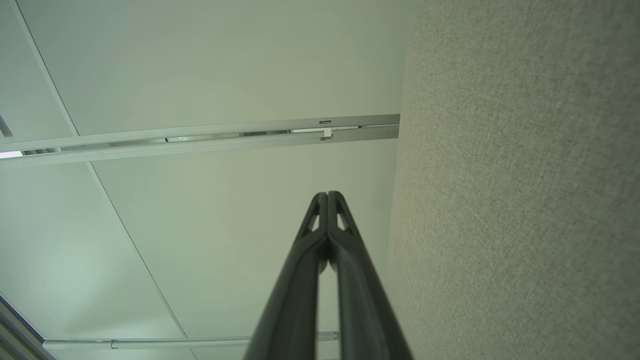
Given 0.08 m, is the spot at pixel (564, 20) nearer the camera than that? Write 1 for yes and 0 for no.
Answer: 0
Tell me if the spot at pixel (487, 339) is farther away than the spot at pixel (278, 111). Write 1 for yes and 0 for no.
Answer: 0
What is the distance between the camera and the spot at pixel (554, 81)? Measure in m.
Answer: Approx. 0.129 m
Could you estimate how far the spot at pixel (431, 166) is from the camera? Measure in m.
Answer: Approx. 0.271 m
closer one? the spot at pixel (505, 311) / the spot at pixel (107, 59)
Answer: The spot at pixel (505, 311)
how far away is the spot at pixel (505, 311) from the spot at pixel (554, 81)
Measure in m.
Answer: Approx. 0.156 m
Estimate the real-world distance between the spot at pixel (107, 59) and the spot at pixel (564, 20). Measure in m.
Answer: Approx. 0.851 m
